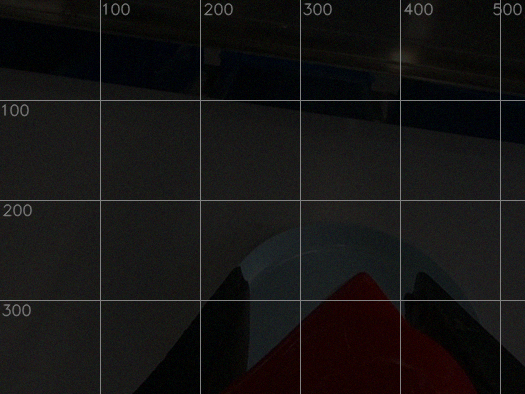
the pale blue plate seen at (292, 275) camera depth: 33.9 centimetres.
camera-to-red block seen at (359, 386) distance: 6.2 centimetres.
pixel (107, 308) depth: 31.6 centimetres.
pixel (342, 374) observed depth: 6.5 centimetres.
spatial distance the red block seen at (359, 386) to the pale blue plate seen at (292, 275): 27.9 centimetres.
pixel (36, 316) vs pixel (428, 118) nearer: Pixel (36, 316).
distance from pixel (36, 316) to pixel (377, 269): 24.3 centimetres.
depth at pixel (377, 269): 34.3 centimetres.
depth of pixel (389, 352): 6.4 centimetres.
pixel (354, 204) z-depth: 39.9 centimetres.
